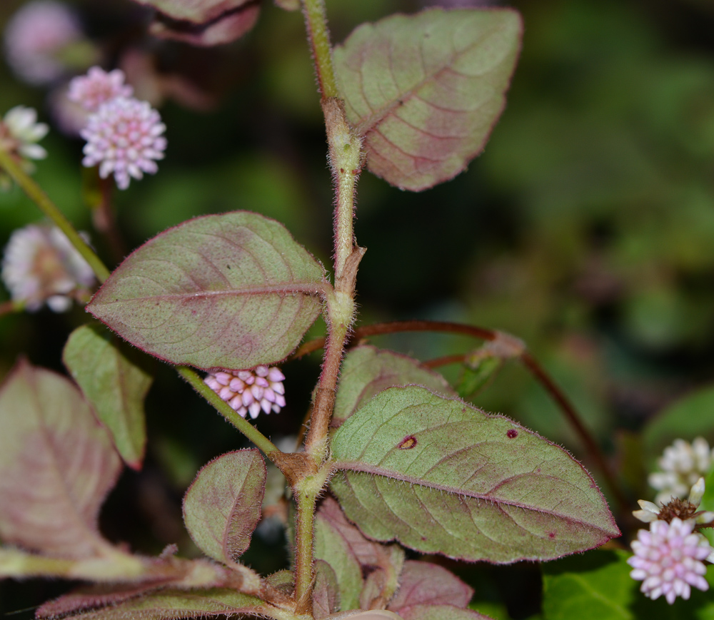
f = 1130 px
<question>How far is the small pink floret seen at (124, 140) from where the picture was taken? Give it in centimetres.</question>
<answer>11.9 centimetres from the camera.</answer>
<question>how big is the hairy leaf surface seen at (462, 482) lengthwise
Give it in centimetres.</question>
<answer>I'd guess 2.5 centimetres.</answer>
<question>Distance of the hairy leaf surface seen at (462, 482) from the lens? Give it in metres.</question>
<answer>0.097 metres from the camera.</answer>
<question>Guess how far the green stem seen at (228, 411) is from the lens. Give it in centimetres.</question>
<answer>Looks like 10.2 centimetres.</answer>
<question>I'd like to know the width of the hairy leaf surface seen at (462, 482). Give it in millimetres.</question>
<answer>Close to 13 millimetres.</answer>
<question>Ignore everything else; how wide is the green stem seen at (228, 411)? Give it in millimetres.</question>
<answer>Maybe 1 millimetre.</answer>
